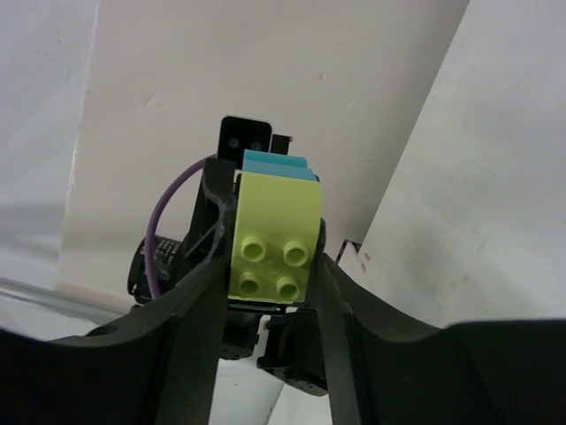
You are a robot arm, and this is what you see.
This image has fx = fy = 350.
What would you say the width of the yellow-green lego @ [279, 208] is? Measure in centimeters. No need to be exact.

about 3 centimeters

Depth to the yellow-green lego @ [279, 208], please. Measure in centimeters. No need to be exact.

about 13 centimeters

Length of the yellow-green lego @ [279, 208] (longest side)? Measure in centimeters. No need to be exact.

about 5 centimeters

